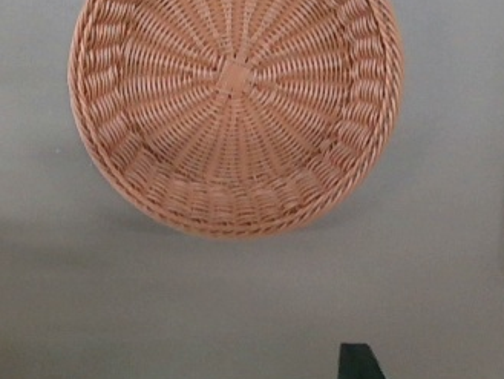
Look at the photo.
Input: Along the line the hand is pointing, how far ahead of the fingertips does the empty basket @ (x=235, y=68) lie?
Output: 414mm
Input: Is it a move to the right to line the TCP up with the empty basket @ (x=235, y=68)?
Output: yes
